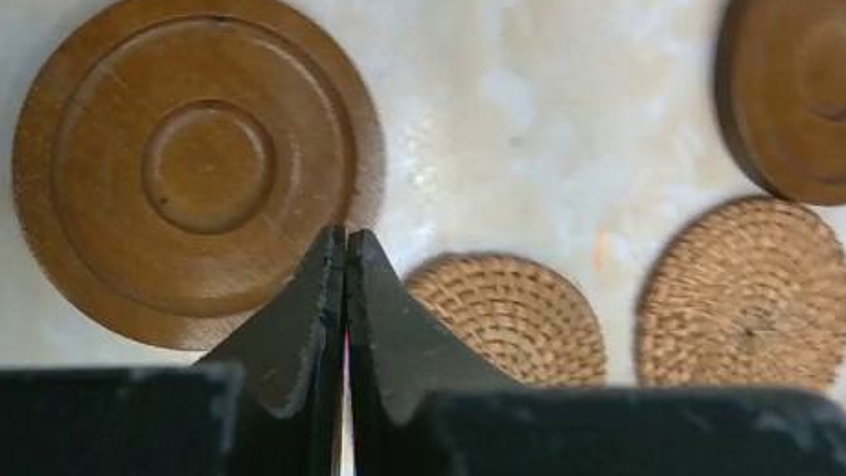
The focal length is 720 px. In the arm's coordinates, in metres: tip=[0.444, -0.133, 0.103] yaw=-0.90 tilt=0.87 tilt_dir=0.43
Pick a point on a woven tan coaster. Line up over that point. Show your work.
Woven tan coaster: at (749, 296)
Going straight down, the gripper lands at: (284, 210)
Offset right in the picture: about 0.194 m
Offset up in the picture: about -0.042 m
Picture right, in the arm's axes = (cos(yaw), sin(yaw)) = (cos(-0.90), sin(-0.90)) = (0.622, -0.783)
Picture up, in the arm's axes = (-sin(yaw), cos(yaw)) = (0.783, 0.622)
Move = offset right * picture right + offset up * picture up = 0.194 * (0.622, -0.783) + (-0.042) * (0.783, 0.622) = (0.088, -0.178) m
New position = tip + move = (0.444, -0.133) + (0.088, -0.178) = (0.532, -0.311) m
Distance to move = sqrt(0.088^2 + (-0.178)^2) = 0.199 m
Lined up before moving (within 0.02 m)? 0.199 >= 0.02, so no
